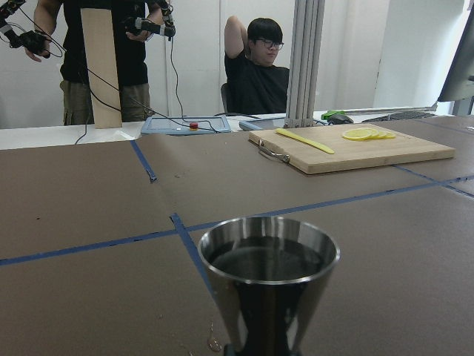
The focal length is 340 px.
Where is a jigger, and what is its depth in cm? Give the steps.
Location: (269, 265)
Edges: (211, 286), (324, 286)
Apparent size = 324 − 211 = 113 px
Physical size ≈ 5.2 cm
Depth = focal length × physical size / apparent size = 340 × 5.2 / 113 = 15.6 cm
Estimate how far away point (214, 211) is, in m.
0.42
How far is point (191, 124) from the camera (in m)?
1.12
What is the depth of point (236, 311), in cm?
15.6
